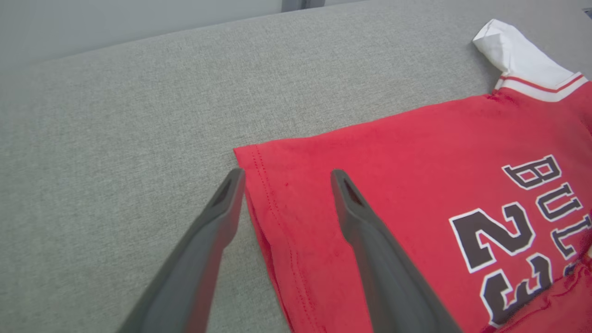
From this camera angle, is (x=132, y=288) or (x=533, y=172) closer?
(x=132, y=288)

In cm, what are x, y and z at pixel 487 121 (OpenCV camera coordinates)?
(18.9, -3.7, 21.6)

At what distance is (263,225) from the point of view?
161 mm

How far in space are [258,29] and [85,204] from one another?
8.57 inches

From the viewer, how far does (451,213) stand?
0.589ft

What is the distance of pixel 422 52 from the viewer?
9.50 inches

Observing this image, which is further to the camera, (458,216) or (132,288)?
(458,216)

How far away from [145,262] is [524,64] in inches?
15.83

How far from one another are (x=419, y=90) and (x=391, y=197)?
0.116 m

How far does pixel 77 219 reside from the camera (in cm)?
15.0

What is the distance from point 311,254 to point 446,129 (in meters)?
0.166

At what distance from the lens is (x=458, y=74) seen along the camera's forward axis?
23.5 cm

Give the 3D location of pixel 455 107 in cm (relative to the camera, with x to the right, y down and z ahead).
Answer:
(15.6, -5.0, 21.7)

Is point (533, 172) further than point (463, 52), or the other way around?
point (463, 52)

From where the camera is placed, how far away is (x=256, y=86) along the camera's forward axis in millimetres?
202

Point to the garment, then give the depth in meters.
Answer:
[416, 162], 0.191 meters

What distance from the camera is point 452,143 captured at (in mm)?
202

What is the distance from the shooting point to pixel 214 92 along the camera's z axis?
0.196 metres
